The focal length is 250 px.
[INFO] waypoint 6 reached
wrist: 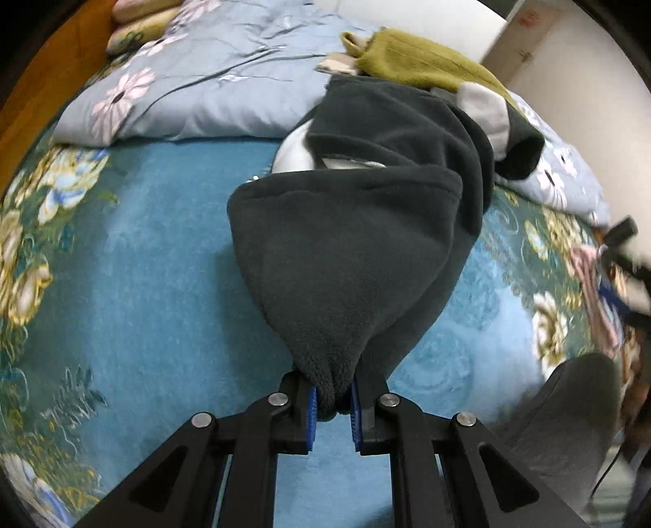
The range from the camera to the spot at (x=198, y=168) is 26cm.
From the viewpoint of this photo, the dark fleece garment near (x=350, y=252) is 13cm away.
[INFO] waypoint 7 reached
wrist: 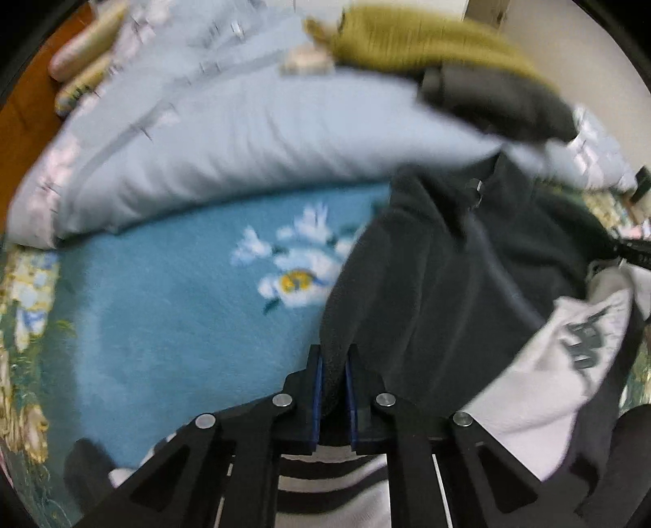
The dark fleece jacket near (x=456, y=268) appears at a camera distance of 18cm.
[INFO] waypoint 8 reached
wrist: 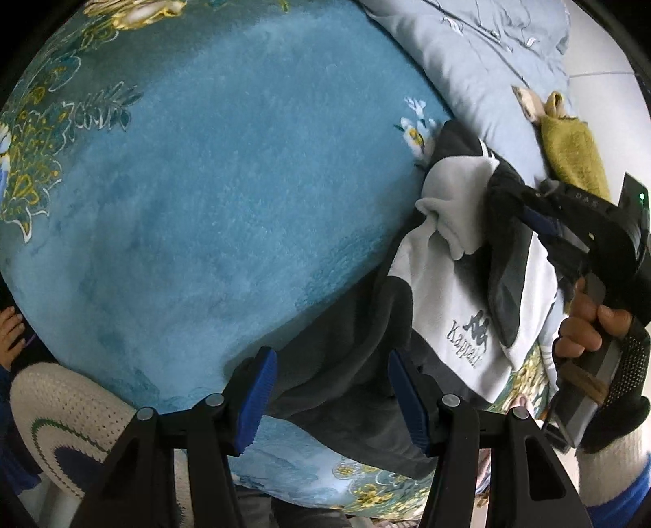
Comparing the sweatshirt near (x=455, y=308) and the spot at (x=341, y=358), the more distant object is the sweatshirt near (x=455, y=308).
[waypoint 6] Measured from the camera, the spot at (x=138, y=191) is 23cm away.
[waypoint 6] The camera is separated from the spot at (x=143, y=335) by 18cm.
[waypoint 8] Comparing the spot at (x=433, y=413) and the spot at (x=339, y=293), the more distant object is the spot at (x=339, y=293).
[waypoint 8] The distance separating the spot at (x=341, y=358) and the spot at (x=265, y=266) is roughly 11cm.
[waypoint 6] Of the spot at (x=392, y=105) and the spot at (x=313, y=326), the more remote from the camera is the spot at (x=392, y=105).
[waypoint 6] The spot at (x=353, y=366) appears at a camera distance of 10cm.
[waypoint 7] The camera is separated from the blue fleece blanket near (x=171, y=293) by 18cm.
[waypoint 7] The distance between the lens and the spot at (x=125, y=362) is 16cm.
